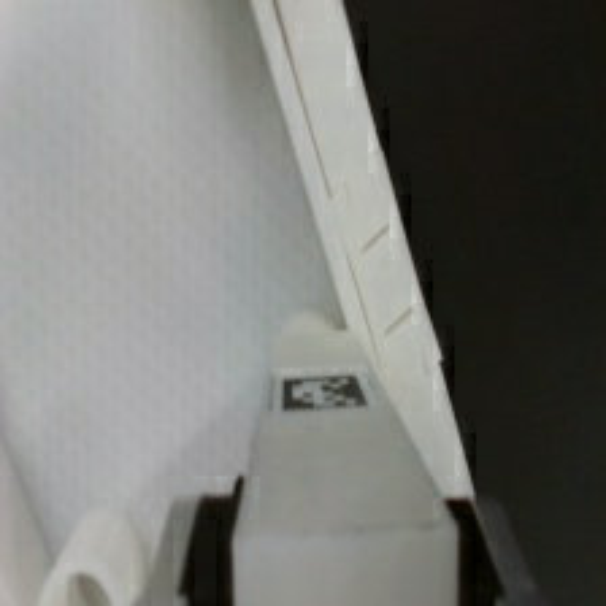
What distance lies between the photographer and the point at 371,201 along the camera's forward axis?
6.17 inches

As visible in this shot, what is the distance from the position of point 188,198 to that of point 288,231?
0.042 meters

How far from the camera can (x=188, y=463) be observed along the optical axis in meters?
0.188

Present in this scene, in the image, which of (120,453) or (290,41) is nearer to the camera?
(290,41)

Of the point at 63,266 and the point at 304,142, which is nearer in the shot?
the point at 304,142

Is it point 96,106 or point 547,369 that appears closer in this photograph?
point 96,106

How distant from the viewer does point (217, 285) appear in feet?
0.594

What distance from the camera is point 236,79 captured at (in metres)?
0.173

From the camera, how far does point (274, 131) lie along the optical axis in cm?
17.6

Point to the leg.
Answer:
[331, 434]

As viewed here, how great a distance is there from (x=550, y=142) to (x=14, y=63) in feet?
0.726

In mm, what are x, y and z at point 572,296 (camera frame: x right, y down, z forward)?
(120, 0, 194)

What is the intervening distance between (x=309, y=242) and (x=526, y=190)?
3.78 inches

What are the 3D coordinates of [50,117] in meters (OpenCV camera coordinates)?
(-0.102, -0.040, 0.170)

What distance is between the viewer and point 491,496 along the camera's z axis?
20.1 cm

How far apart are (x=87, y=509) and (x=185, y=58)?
0.382 ft

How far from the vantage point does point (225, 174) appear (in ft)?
0.580

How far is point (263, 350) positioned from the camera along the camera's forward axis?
18.5 cm
